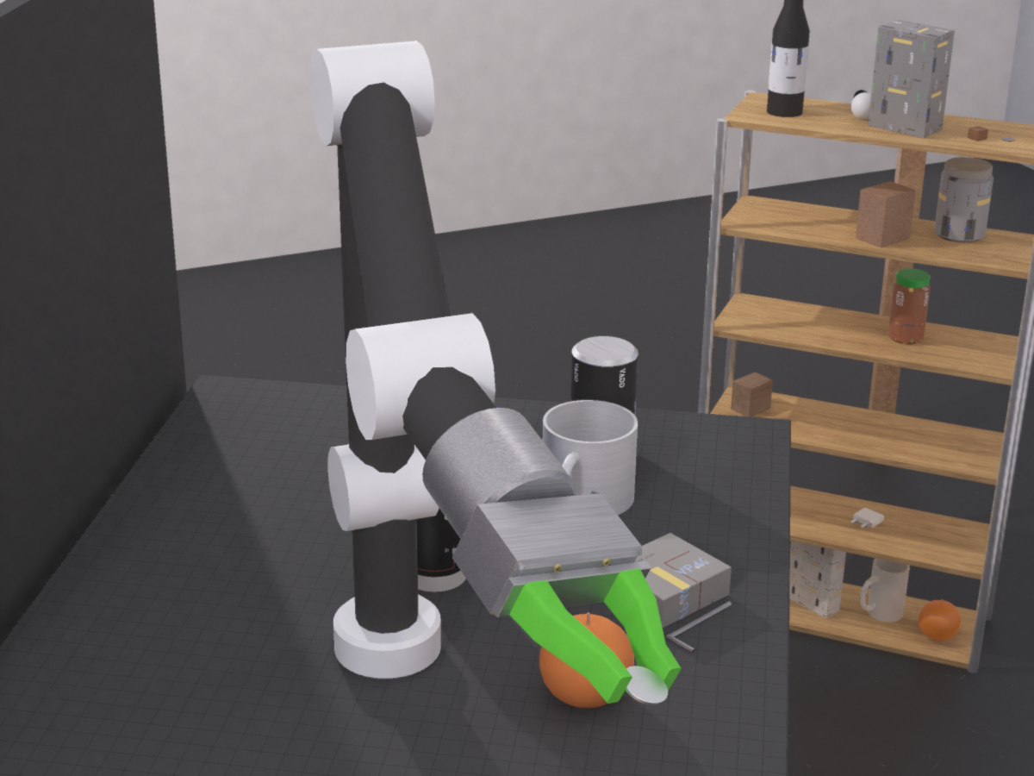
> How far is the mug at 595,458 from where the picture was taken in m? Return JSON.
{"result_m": 1.59}
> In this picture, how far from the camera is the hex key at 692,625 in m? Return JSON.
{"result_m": 1.45}
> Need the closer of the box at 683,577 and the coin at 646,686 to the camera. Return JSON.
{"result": "coin"}
